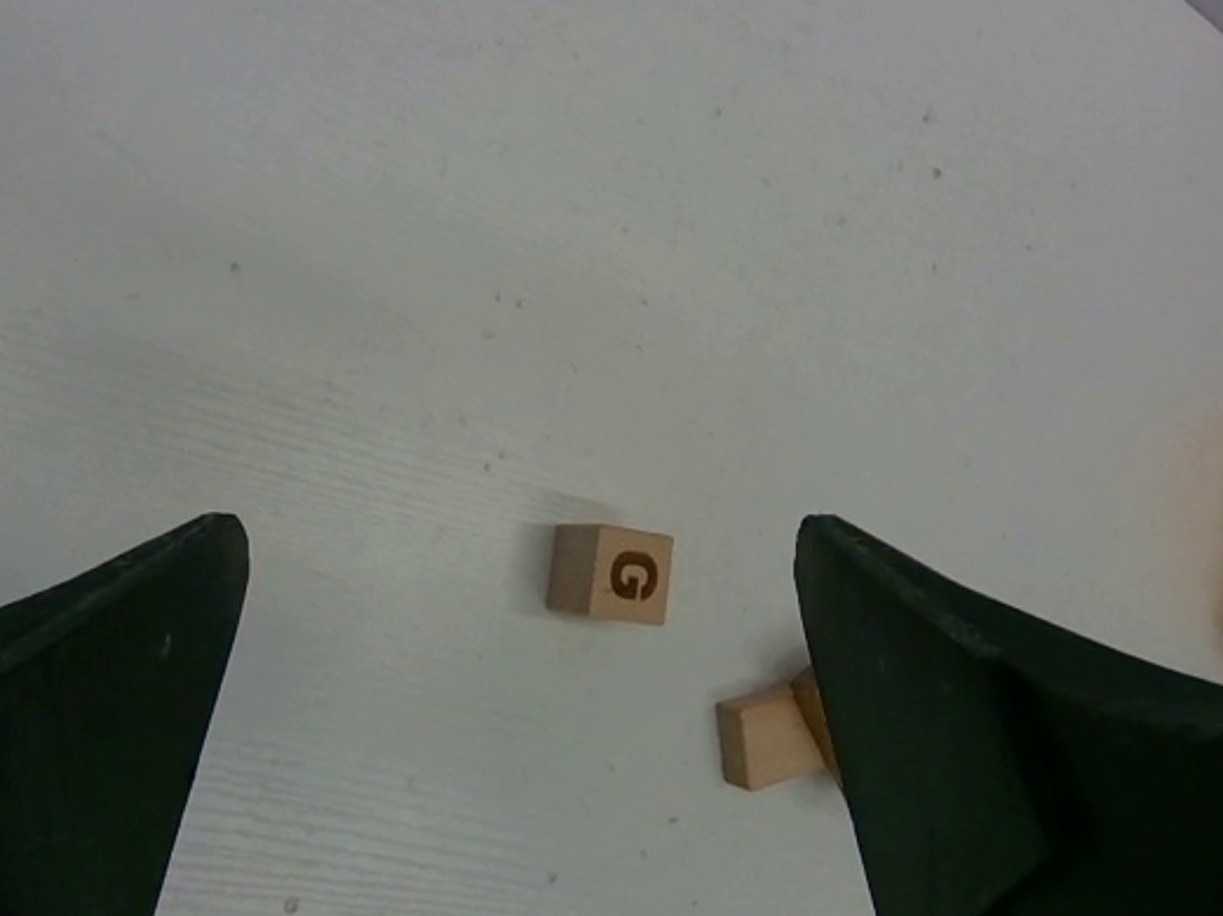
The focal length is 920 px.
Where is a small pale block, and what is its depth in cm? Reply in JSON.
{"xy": [611, 571], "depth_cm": 29.6}
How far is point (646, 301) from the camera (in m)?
0.346
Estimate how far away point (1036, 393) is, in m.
0.453
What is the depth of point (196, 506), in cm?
26.3
